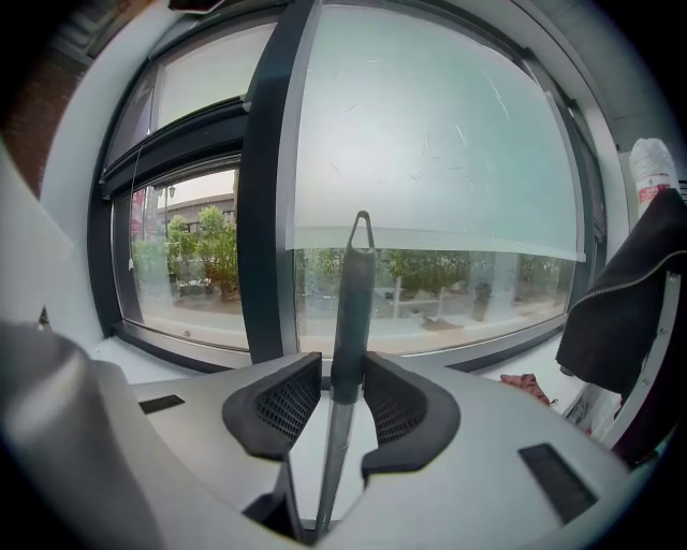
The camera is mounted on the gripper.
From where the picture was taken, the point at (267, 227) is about 257 mm away.
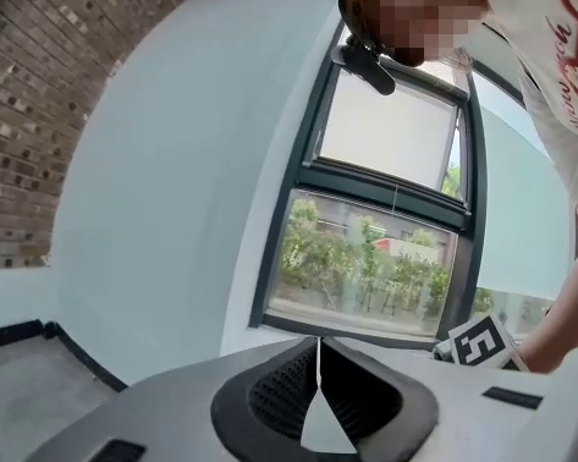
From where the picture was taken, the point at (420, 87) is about 777 mm away.
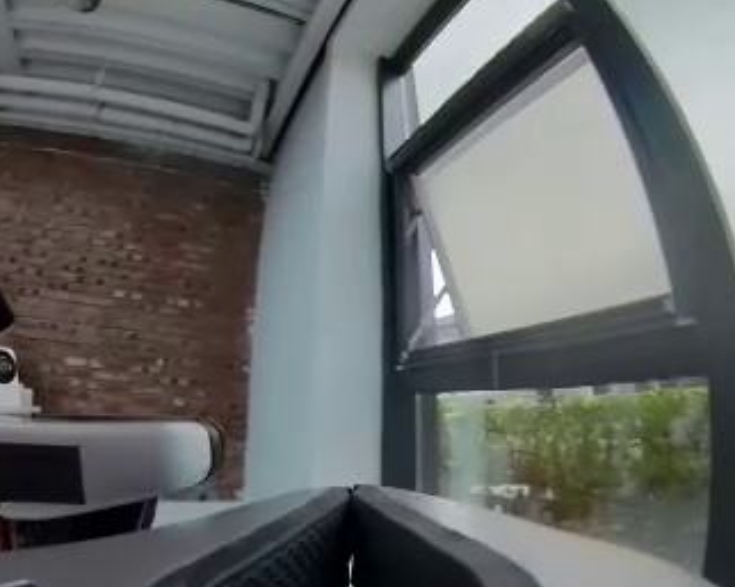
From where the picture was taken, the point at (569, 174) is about 816 mm away.
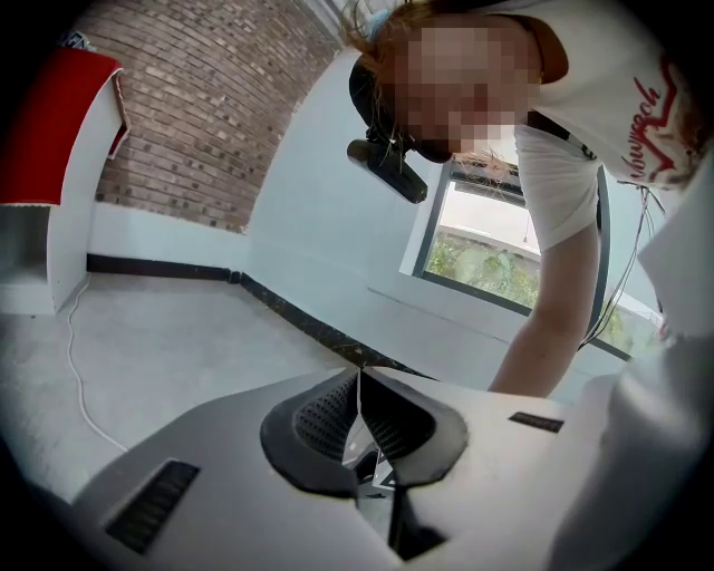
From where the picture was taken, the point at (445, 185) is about 697 mm away.
